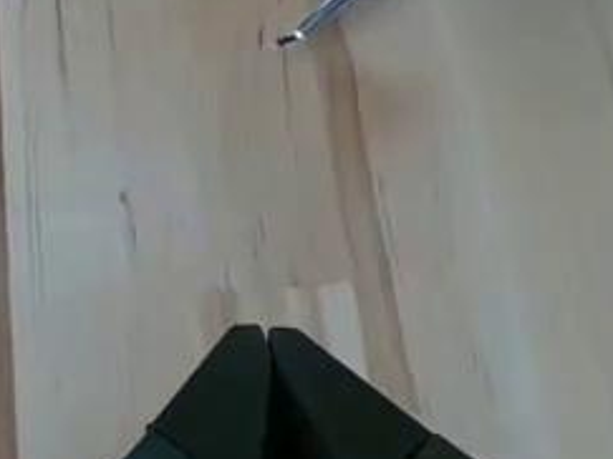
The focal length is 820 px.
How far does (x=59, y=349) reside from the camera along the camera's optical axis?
194mm

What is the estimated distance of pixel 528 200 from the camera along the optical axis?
0.233m

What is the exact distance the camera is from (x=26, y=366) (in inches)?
7.52

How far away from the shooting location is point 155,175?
0.213m

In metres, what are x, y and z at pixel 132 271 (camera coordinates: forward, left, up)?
(0.204, 0.045, -0.011)

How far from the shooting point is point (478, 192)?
9.10 inches

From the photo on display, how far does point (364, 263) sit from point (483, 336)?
1.40 inches

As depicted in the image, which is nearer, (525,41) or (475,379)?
(475,379)

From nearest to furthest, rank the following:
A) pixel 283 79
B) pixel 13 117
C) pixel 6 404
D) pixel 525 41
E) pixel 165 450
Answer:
pixel 165 450
pixel 6 404
pixel 13 117
pixel 283 79
pixel 525 41

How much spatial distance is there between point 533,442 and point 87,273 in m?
0.119

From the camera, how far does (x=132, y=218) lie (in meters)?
0.208

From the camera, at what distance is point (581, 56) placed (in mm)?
253

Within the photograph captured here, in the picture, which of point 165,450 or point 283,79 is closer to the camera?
point 165,450

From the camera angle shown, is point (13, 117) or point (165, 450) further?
point (13, 117)

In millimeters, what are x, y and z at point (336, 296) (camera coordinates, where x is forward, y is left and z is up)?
(213, -7, -17)

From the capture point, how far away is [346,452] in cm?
7.2

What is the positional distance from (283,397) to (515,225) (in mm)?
157

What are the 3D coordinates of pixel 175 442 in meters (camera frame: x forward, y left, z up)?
(0.071, 0.012, -0.019)

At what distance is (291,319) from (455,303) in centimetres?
4.4

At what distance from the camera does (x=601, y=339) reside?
0.225 metres

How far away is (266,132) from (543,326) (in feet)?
0.292

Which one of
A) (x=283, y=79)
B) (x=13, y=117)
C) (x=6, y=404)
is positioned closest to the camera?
(x=6, y=404)

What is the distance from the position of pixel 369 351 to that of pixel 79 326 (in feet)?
0.240
